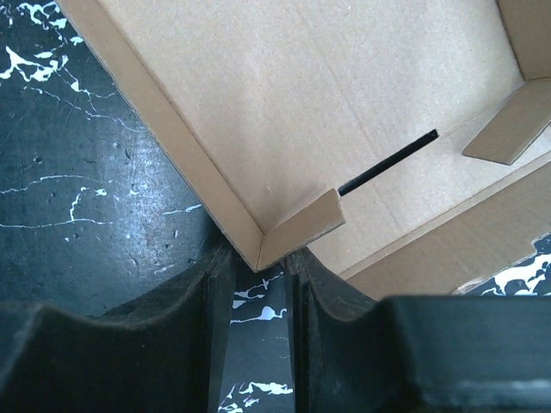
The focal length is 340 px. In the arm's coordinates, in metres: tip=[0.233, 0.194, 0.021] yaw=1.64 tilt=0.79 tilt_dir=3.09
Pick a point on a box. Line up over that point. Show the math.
Box: at (272, 101)
Spot straight below the gripper: (257, 247)
Error right in the picture ≈ 0.007 m
Error up in the picture ≈ 0.064 m
Picture right, in the arm's axes = (cos(yaw), sin(yaw)) = (cos(1.64), sin(1.64)) = (-0.069, 0.998)
Picture up, in the arm's axes = (-sin(yaw), cos(yaw)) = (-0.998, -0.069)
Move = error right × picture right + error up × picture up = 0.007 × (-0.069, 0.998) + 0.064 × (-0.998, -0.069) = (-0.064, 0.003) m
Goal = tip + move = (0.233, 0.194) + (-0.064, 0.003) = (0.169, 0.197) m
Distance to move = √((-0.064)² + 0.003²) = 0.064 m
Lined up before the move (within 0.02 m)? 0.064 ≥ 0.02, so no
